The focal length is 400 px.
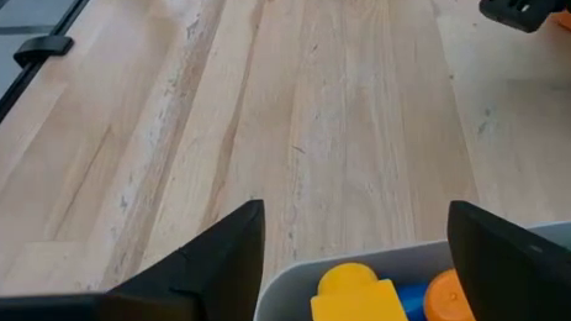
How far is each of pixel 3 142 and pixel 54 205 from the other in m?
0.103

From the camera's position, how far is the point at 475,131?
0.983 feet

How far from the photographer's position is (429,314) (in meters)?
0.145

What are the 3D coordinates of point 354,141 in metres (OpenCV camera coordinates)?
(0.055, -0.015, 0.313)

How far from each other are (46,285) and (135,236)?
2.44 inches

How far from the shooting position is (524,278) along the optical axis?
6.9 centimetres

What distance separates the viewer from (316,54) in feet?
1.258

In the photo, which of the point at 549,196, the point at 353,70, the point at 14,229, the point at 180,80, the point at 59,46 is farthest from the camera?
the point at 59,46

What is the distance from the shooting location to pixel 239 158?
1.052 feet

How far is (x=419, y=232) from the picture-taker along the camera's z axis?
25.8cm

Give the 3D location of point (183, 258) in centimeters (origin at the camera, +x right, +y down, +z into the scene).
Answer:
(-1.8, 1.8, 7.4)

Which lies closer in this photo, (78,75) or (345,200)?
(345,200)

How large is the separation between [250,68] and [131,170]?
14.3 centimetres

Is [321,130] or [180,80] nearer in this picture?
[321,130]

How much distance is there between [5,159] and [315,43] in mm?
294

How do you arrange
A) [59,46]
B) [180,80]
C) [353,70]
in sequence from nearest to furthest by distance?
[353,70]
[180,80]
[59,46]

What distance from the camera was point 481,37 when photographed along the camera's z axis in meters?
0.364

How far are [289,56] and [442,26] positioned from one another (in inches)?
6.13

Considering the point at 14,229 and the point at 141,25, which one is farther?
the point at 141,25

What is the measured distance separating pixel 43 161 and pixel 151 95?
4.07 inches

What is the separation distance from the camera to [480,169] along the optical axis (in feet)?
0.914

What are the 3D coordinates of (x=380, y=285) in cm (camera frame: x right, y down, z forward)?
(3.5, 4.6, 14.6)

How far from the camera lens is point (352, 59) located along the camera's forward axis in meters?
0.372
